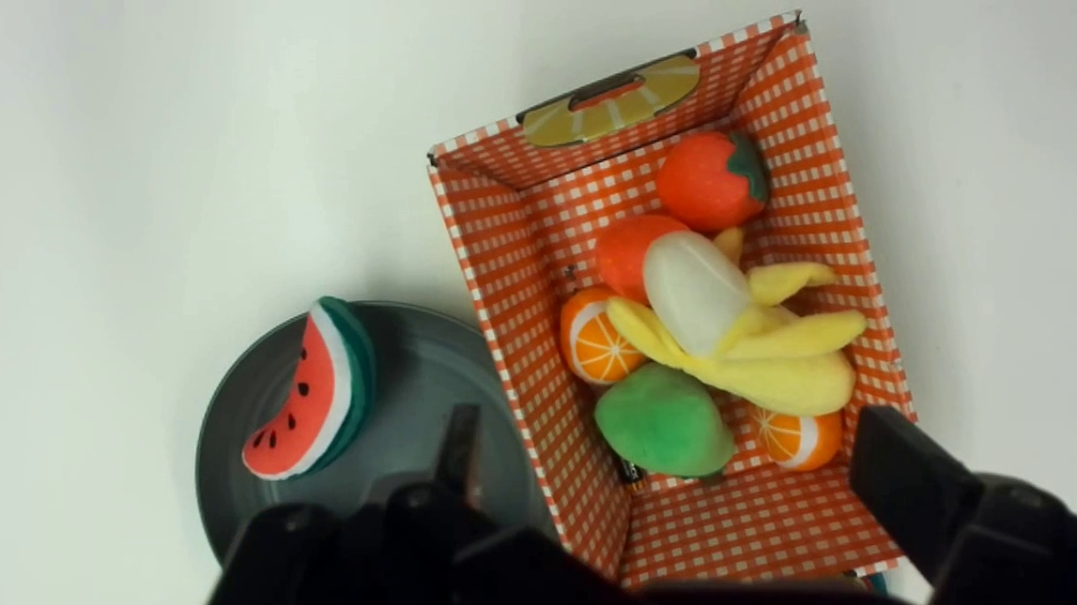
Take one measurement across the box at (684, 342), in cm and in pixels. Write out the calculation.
Actual span ≈ 17.9 cm
Endpoints: (509, 402), (876, 277)
Apparent span = sqrt((876 - 509)^2 + (402 - 277)^2) = 388 px
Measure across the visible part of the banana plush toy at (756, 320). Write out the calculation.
Actual span ≈ 10.6 cm
Endpoints: (643, 271), (846, 359)
Apparent span = sqrt((846 - 643)^2 + (359 - 271)^2) = 221 px
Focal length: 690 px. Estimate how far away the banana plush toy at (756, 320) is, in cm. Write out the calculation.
Depth = focal length * actual span / apparent span = 690 * 10.6 / 221 = 33.1 cm
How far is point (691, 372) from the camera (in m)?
0.35
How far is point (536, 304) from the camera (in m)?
0.39
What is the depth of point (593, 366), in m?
0.39
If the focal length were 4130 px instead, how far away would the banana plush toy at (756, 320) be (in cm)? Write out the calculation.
Depth = focal length * actual span / apparent span = 4130 * 10.6 / 221 = 198.1 cm
